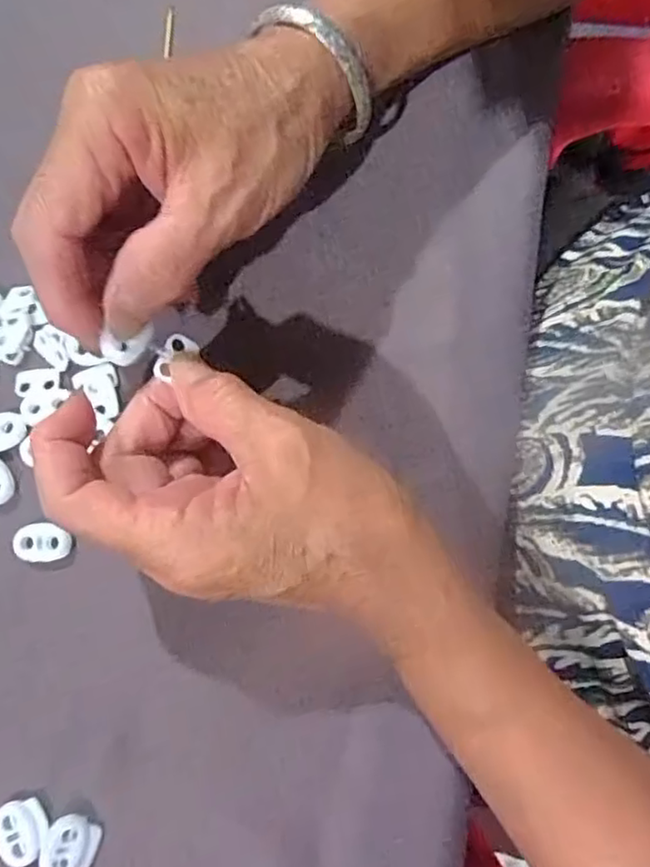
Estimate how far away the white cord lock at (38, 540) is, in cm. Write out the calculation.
Edges: (11, 542), (73, 542)
Actual size ≈ 2.5 cm
Size in pixels = 73 − 11 = 62 px
Focal length ≈ 650 px
Depth = focal length × actual size ÷ size in pixels = 650 × 2.5 ÷ 62 = 26.2 cm
